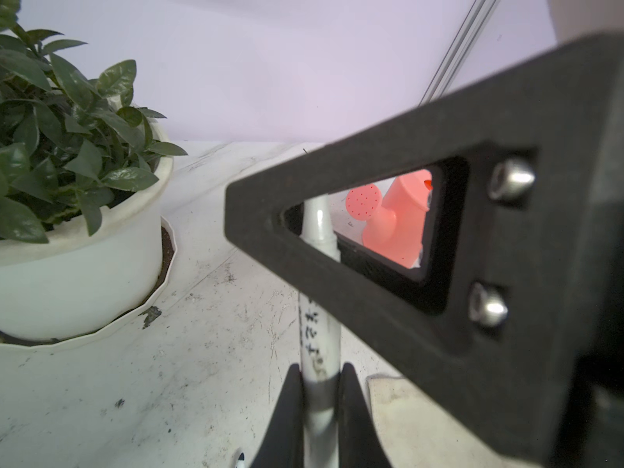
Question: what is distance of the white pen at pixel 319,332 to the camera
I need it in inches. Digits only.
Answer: 3.1

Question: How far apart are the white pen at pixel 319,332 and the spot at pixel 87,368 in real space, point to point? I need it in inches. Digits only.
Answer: 9.9

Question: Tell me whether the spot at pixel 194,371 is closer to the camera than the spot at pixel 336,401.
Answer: No

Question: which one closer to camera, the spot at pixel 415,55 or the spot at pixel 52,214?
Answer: spot at pixel 52,214

